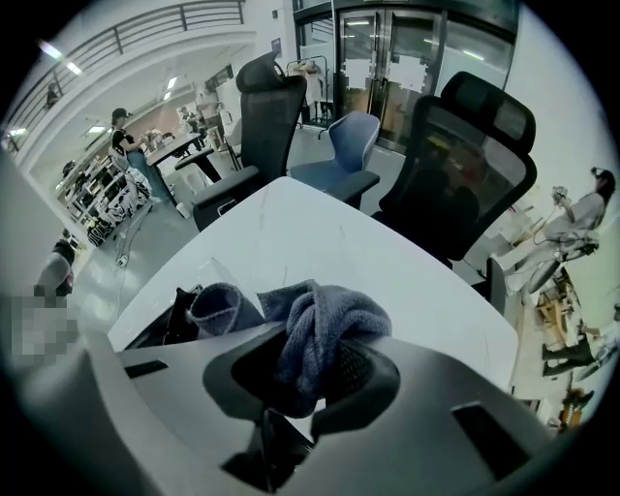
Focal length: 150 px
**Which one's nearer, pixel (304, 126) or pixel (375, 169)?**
Pixel (375, 169).

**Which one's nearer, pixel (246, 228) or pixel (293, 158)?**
Pixel (246, 228).

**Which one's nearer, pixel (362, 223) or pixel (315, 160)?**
Pixel (362, 223).

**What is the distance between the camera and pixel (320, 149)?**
2.21 m.

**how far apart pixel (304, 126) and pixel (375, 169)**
2.31 m.

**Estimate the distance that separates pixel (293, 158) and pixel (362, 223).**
2.35 m.

